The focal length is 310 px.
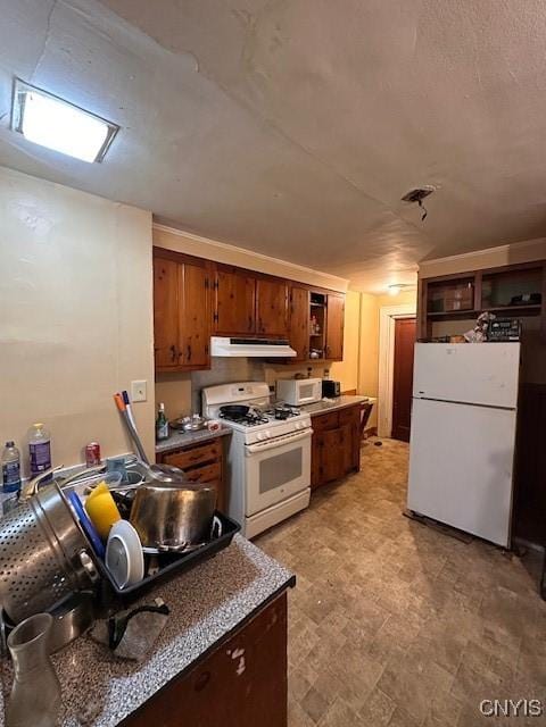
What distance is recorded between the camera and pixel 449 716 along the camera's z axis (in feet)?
4.12

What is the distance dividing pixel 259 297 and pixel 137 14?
2.09 metres

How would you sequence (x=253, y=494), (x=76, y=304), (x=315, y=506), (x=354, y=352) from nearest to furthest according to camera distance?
(x=76, y=304)
(x=253, y=494)
(x=315, y=506)
(x=354, y=352)

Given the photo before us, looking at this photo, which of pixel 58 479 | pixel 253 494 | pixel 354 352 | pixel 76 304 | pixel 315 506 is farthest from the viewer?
pixel 354 352

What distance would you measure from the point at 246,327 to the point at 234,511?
60.1 inches

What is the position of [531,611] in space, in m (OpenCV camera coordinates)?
(1.48, 1.42, 1.75)

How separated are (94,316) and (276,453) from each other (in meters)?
1.64

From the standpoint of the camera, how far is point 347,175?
4.85 ft

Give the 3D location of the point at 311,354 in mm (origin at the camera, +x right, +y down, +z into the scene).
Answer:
(438, -98, 3512)

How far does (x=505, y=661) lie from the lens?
1471 millimetres

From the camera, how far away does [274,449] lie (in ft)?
8.14

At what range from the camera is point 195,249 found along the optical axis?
7.82 feet

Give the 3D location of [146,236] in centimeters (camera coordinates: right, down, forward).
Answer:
(-81, -81, 194)

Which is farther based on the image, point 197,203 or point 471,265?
point 471,265

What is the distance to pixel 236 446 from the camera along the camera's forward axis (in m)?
2.39

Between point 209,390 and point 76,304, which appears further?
point 209,390

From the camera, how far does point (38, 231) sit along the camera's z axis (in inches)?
61.7

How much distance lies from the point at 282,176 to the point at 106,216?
1.06 meters

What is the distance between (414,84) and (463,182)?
0.77 metres

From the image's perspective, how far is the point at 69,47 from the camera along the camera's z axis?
867 millimetres

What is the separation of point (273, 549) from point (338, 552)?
1.58 ft

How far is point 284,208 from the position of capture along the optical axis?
186cm

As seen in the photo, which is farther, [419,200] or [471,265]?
[471,265]
